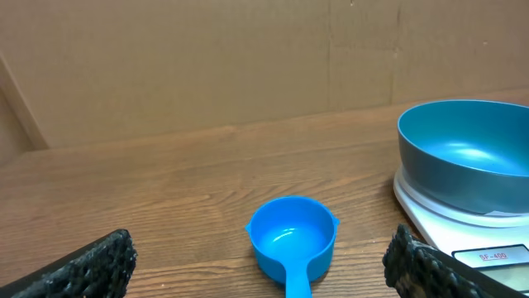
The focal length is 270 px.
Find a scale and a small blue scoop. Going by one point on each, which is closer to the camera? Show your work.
Scale: at (483, 239), depth: about 25.8 cm
Small blue scoop: at (293, 226), depth: about 31.1 cm
Compare the depths: 25.8 < 31.1
Closer to the camera: scale
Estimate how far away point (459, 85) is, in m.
0.619
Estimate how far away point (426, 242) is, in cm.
28.3
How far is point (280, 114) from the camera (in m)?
0.619
